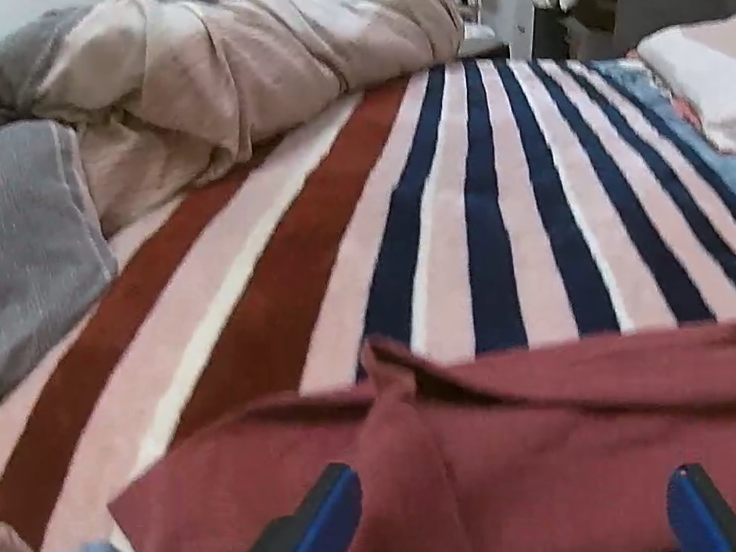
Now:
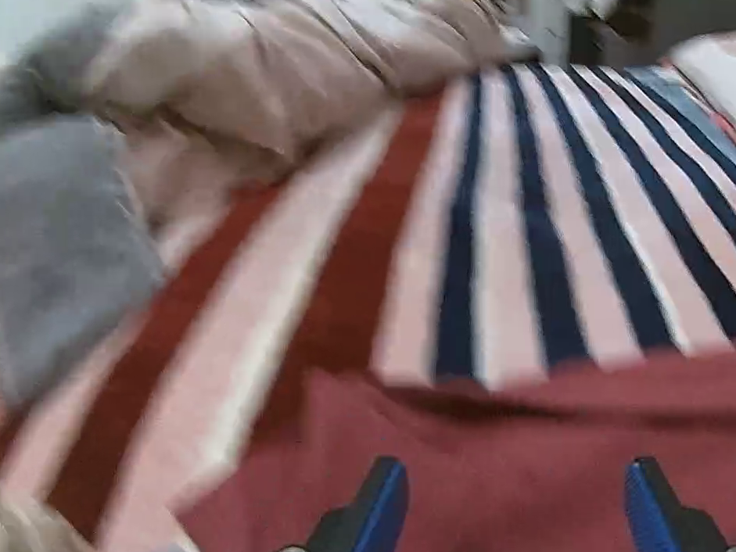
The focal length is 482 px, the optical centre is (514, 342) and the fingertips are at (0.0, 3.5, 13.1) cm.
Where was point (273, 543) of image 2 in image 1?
[211, 547]
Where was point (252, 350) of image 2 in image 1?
[192, 344]
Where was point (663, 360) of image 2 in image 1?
[605, 341]
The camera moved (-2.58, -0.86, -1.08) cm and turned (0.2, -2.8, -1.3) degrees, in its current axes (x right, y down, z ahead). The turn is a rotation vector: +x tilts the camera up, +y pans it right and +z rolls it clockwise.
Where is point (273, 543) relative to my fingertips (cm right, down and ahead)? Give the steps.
In image 1: (211, 547)
Lens distortion: too large to triangulate
Depth ≈ 19.1 cm
Right of the camera ≈ -11.3 cm
Down from the camera ≈ 9.4 cm
Offset = (right, down, depth) - fingertips = (-11.3, 9.4, 19.1) - (0.0, 3.5, 13.1) = (-11.3, 5.9, 6.0) cm
Between the fingers? no
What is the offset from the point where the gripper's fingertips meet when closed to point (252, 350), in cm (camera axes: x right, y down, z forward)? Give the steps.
In image 1: (192, 344)
Lens distortion: too large to triangulate
Depth ≈ 29.8 cm
Right of the camera ≈ -18.1 cm
Down from the camera ≈ 0.6 cm
Offset = (right, down, depth) - fingertips = (-18.1, 0.6, 29.8) - (0.0, 3.5, 13.1) = (-18.1, -2.9, 16.7) cm
Between the fingers? no
